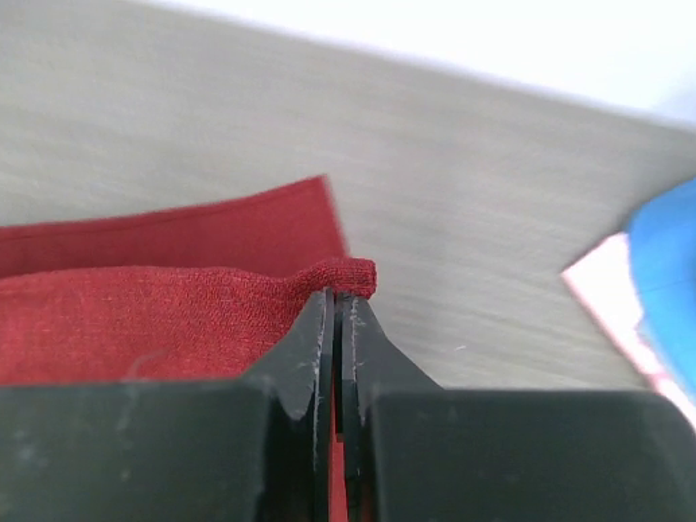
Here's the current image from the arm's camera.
1. Distance from camera to the point at (295, 341): does it exceed 30 cm? Write 1 for yes and 0 for no.
0
2. What distance is the point at (685, 289) from the camera at? I need it in centimetres. Digits only.
40.7
3. distance the point at (257, 171) and the point at (218, 78)
I need it in centimetres. Digits only.
11.0
